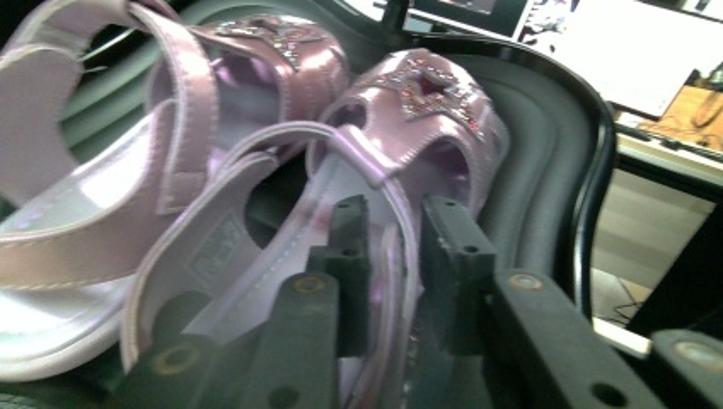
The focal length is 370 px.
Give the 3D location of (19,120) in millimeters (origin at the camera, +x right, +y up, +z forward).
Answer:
(-100, 25, 108)

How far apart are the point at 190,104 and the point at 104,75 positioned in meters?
0.142

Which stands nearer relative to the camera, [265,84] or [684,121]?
[265,84]

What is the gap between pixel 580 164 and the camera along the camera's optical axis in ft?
0.600

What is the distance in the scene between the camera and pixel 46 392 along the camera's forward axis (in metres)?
0.095

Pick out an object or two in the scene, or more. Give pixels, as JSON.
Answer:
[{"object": "pink sandal", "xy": [375, 171]}]

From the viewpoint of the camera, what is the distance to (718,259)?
0.837m

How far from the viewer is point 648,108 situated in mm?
1293

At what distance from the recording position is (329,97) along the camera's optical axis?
0.167m

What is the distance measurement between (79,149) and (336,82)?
0.117 meters

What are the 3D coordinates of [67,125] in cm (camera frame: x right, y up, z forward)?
(-13.4, 3.6, 16.8)

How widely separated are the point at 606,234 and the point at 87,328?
1228mm

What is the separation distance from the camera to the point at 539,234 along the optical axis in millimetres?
160

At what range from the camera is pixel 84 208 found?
123 millimetres

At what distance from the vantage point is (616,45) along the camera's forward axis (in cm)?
127.0

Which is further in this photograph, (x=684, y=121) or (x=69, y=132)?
(x=684, y=121)

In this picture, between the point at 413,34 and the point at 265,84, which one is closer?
the point at 265,84

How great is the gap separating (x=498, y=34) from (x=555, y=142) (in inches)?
56.14
